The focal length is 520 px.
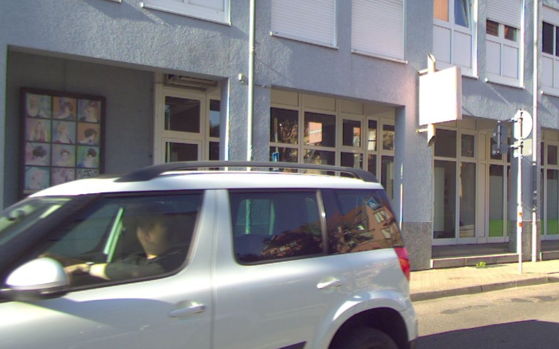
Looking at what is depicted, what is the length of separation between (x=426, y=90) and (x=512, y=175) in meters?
4.03

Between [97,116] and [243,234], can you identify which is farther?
[97,116]

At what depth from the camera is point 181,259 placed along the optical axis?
13.5 ft

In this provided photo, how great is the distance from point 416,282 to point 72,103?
744 centimetres

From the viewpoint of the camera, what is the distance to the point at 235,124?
8.94 meters

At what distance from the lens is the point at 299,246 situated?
9.99ft

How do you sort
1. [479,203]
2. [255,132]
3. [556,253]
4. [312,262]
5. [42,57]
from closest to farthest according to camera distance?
[312,262] → [42,57] → [255,132] → [556,253] → [479,203]

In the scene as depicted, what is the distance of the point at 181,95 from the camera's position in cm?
1012

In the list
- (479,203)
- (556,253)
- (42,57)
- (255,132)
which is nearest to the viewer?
(42,57)

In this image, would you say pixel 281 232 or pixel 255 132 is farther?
pixel 255 132

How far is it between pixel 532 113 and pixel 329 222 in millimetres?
11512

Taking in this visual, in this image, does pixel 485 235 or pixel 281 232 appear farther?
pixel 485 235

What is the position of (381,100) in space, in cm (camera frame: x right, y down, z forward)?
(208, -145, 1056)

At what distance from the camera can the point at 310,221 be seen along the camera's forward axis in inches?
123

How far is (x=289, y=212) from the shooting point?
3.18 m

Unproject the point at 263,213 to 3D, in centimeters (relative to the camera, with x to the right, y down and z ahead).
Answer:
(-9, 22, 309)

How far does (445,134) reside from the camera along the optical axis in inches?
597

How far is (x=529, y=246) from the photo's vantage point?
12.8m

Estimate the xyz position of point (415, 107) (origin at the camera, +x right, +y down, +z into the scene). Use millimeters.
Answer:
(2891, -1360, 10978)

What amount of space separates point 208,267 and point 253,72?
6.28m

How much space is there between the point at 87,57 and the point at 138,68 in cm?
72

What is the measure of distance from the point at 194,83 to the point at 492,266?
7.56 metres

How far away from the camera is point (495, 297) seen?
333 inches
